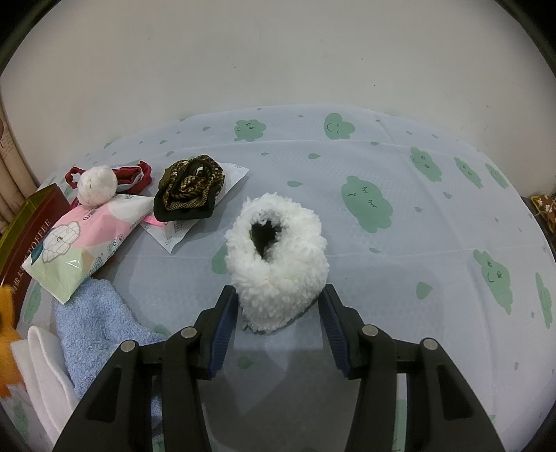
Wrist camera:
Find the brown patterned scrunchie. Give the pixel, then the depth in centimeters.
(x=191, y=188), 15 centimetres
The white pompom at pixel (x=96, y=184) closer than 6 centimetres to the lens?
Nope
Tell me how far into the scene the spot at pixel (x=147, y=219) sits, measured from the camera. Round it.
17 centimetres
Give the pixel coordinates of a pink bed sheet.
No pink bed sheet in view, so I can't say.
